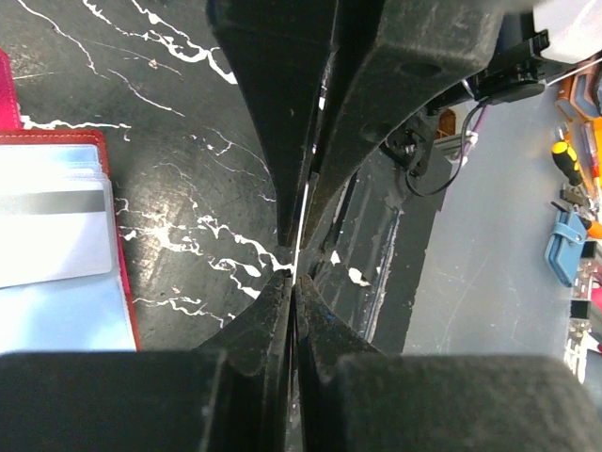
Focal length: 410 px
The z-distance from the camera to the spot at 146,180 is 26.7 centimeters.
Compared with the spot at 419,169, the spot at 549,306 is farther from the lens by 18.2 centimeters.
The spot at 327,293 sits 36.0 centimeters from the camera.
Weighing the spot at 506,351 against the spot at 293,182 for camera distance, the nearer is the spot at 293,182.
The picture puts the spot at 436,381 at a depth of 3.2 centimeters.
